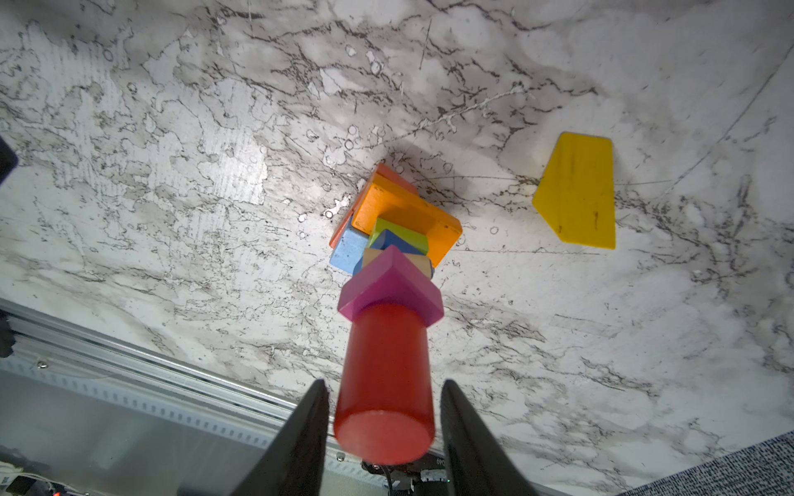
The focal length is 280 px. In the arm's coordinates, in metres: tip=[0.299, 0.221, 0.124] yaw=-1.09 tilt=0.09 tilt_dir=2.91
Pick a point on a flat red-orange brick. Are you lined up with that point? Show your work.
Flat red-orange brick: pixel (393, 175)
Going straight down, the gripper lands at: (393, 228)
Offset right in the image ≈ -0.001 m
Offset up in the image ≈ 0.038 m
Image right, in the arm's axes = (cos(yaw), sin(yaw)) = (cos(-1.09), sin(-1.09)) = (0.462, -0.887)
Image up, in the arm's axes = (-sin(yaw), cos(yaw)) = (0.887, 0.462)
Move = offset right * image right + offset up * image up = -0.001 * (0.462, -0.887) + 0.038 * (0.887, 0.462) = (0.033, 0.018) m
Goal = tip + move = (0.299, 0.221) + (0.033, 0.018) = (0.332, 0.239) m
Length of the move = sqrt(0.033^2 + 0.018^2) = 0.038 m
Lined up (within 0.02 m)? 0.038 >= 0.02, so no
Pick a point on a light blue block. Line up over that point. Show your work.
Light blue block: pixel (348, 251)
Going straight down, the gripper lands at: (393, 228)
Offset right in the image ≈ -0.026 m
Offset up in the image ≈ 0.000 m
Image right, in the arm's axes = (cos(yaw), sin(yaw)) = (cos(-1.09), sin(-1.09)) = (0.462, -0.887)
Image up, in the arm's axes = (-sin(yaw), cos(yaw)) = (0.887, 0.462)
Move = offset right * image right + offset up * image up = -0.026 * (0.462, -0.887) + 0.000 * (0.887, 0.462) = (-0.012, 0.023) m
Goal = tip + move = (0.299, 0.221) + (-0.012, 0.023) = (0.287, 0.244) m
Length of the move = sqrt((-0.012)^2 + 0.023^2) = 0.026 m
Already lined up (within 0.02 m)? 0.026 >= 0.02, so no
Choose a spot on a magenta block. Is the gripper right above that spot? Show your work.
Magenta block: pixel (389, 283)
Going straight down, the gripper lands at: (393, 228)
Offset right in the image ≈ 0.000 m
Offset up in the image ≈ 0.028 m (measured in the arm's xy plane; from this camera angle, the point appears below the landing spot)
Image right, in the arm's axes = (cos(yaw), sin(yaw)) = (cos(-1.09), sin(-1.09)) = (0.462, -0.887)
Image up, in the arm's axes = (-sin(yaw), cos(yaw)) = (0.887, 0.462)
Move = offset right * image right + offset up * image up = 0.000 * (0.462, -0.887) + 0.028 * (0.887, 0.462) = (0.025, 0.013) m
Goal = tip + move = (0.299, 0.221) + (0.025, 0.013) = (0.324, 0.234) m
Length of the move = sqrt(0.025^2 + 0.013^2) = 0.028 m
Lined up (within 0.02 m)? 0.028 >= 0.02, so no
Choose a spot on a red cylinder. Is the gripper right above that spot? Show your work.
Red cylinder: pixel (385, 387)
Going straight down, the gripper lands at: (393, 228)
Offset right in the image ≈ 0.001 m
Offset up in the image ≈ 0.023 m (measured in the arm's xy plane; from this camera angle, the point appears below the landing spot)
Image right, in the arm's axes = (cos(yaw), sin(yaw)) = (cos(-1.09), sin(-1.09)) = (0.462, -0.887)
Image up, in the arm's axes = (-sin(yaw), cos(yaw)) = (0.887, 0.462)
Move = offset right * image right + offset up * image up = 0.001 * (0.462, -0.887) + 0.023 * (0.887, 0.462) = (0.021, 0.010) m
Goal = tip + move = (0.299, 0.221) + (0.021, 0.010) = (0.320, 0.231) m
Length of the move = sqrt(0.021^2 + 0.010^2) = 0.023 m
Lined up (within 0.02 m)? 0.023 >= 0.02, so no
